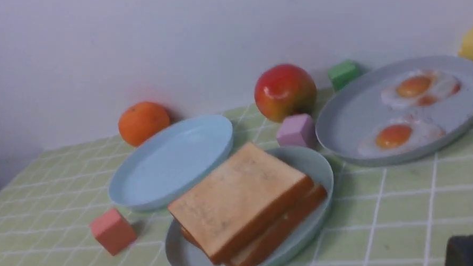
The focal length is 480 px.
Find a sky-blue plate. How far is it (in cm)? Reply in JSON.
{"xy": [181, 154], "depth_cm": 68.9}
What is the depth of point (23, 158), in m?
1.007
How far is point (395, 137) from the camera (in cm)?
49.4
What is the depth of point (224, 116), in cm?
68.4
